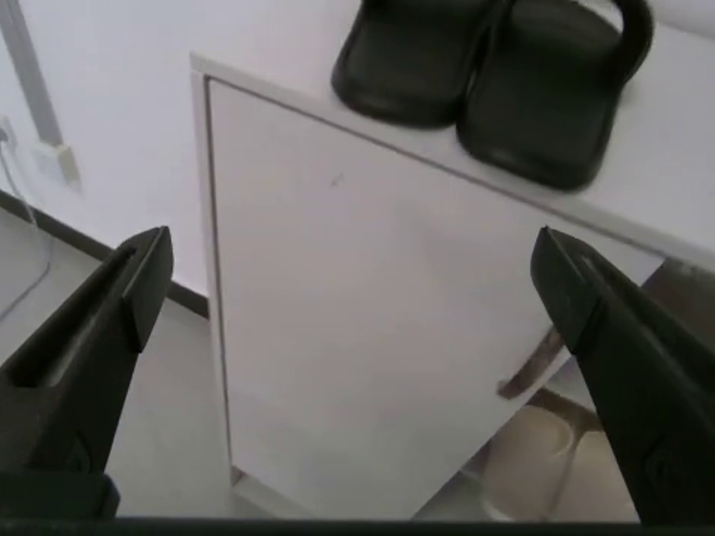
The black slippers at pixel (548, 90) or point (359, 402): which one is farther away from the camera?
Point (359, 402) is the farther one.
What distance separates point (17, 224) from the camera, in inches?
It's about 45.1 in away.
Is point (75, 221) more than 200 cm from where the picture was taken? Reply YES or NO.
NO.
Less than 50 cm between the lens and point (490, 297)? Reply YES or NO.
YES.
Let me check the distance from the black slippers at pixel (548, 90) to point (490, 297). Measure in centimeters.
Looks like 12.7 cm.
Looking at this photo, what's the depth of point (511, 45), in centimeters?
It's about 31.4 cm away.
